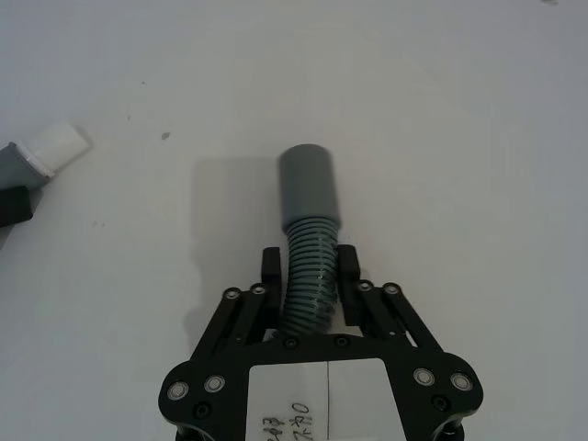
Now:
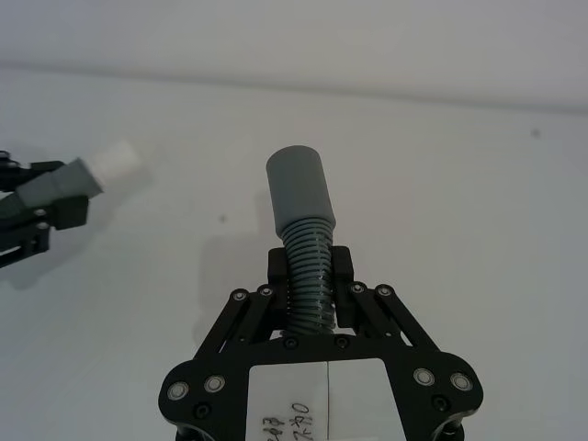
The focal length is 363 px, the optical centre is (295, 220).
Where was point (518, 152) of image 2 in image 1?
[533, 65]
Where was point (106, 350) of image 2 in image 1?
[48, 324]
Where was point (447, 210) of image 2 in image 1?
[448, 139]
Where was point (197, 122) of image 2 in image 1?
[144, 46]
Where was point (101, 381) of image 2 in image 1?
[45, 360]
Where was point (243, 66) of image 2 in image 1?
out of view
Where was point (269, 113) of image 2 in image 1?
[231, 30]
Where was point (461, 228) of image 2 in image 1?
[464, 159]
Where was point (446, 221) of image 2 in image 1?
[446, 152]
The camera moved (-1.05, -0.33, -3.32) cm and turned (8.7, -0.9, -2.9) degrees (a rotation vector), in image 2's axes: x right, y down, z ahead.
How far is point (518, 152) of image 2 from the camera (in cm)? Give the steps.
In image 1: (533, 65)
Lens distortion: small
Corrected for the turn = (533, 65) rotated by (-8.7, 0.9, 2.9) degrees = (535, 137)
Parallax in x = 535 - 518 = 17 px
Pixels from centre = 535 - 295 = 240 px
Depth = (focal length * move right - pixels from centre * move ahead) / parallax = (363 * (-1.05) - 240 * (-3.32)) / 17 = (-381.15 - (-796.8)) / 17 = 415.65 / 17 = 24.4 cm
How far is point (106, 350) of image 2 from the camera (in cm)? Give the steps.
In image 1: (48, 324)
Lens distortion: small
Corrected for the turn = (48, 324) rotated by (-8.7, 0.9, 2.9) degrees = (37, 372)
Parallax in x = 37 - 106 = -69 px
Pixels from centre = 37 - 295 = -258 px
Depth = (focal length * move right - pixels from centre * move ahead) / parallax = (363 * (-1.05) - (-258) * (-3.32)) / (-69) = (-381.15 - 856.56) / (-69) = -1237.71 / (-69) = 17.9 cm
